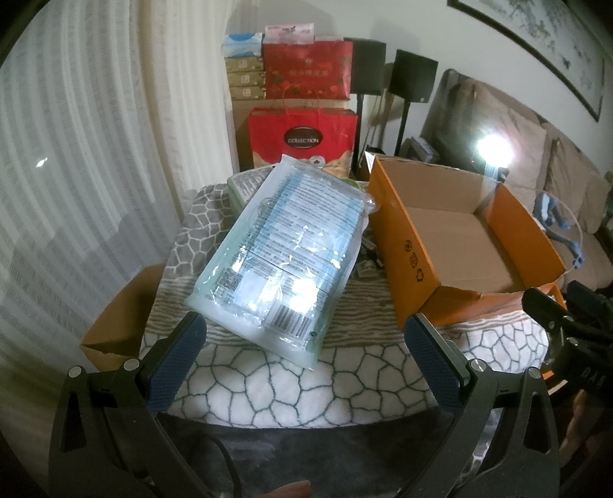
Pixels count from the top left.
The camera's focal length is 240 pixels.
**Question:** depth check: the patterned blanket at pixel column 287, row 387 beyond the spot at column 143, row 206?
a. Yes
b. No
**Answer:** b

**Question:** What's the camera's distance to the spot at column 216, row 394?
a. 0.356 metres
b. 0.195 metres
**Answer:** b

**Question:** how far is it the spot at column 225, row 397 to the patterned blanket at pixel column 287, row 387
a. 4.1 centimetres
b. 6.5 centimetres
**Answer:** b

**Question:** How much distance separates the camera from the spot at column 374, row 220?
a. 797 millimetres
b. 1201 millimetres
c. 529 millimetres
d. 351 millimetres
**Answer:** d

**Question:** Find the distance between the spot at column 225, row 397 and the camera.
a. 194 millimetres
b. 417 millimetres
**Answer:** a

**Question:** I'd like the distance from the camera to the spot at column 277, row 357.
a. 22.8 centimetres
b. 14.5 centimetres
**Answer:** a

